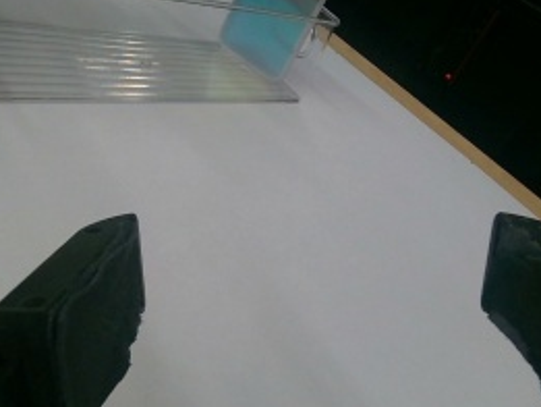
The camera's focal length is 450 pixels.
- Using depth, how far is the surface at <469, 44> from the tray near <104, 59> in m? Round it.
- 1.77 m
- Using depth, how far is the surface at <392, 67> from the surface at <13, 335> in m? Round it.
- 1.60 m
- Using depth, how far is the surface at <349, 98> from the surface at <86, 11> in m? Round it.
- 0.24 m
